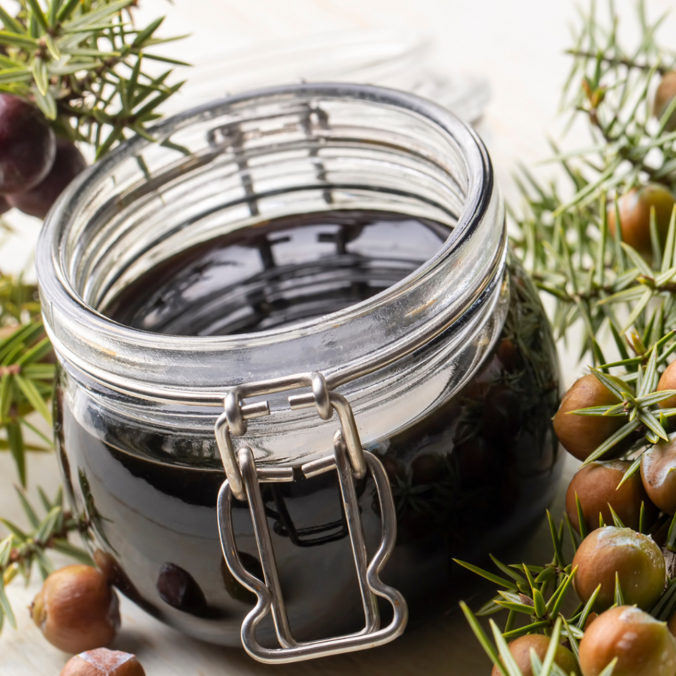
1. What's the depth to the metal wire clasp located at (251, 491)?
7.8 in
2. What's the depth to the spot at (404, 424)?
8.3 in
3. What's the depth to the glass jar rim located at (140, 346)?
8.0 in
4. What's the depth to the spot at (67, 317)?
8.4 in
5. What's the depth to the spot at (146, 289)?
10.5 in
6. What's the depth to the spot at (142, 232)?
10.6 in
